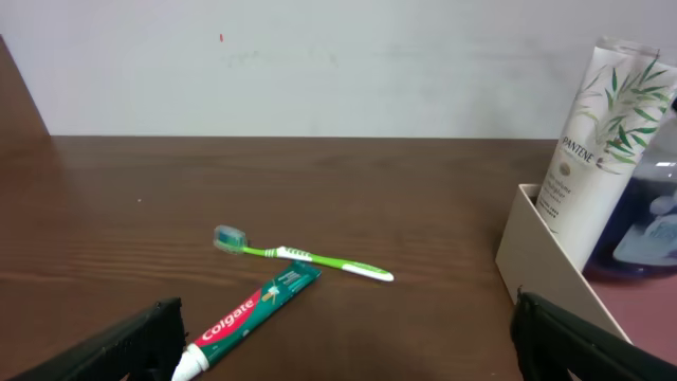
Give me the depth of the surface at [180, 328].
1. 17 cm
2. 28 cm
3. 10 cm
3
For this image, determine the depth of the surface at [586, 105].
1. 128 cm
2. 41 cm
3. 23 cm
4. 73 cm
3
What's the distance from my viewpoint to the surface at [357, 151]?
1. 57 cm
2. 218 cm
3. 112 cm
1
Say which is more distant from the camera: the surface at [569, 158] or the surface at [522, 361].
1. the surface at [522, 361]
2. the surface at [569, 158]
2
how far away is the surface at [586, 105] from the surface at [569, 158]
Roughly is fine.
4 cm.
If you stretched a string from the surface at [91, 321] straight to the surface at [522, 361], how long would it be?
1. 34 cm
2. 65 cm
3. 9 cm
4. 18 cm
1
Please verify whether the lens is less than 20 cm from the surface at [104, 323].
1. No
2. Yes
1
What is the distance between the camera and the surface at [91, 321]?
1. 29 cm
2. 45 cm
1
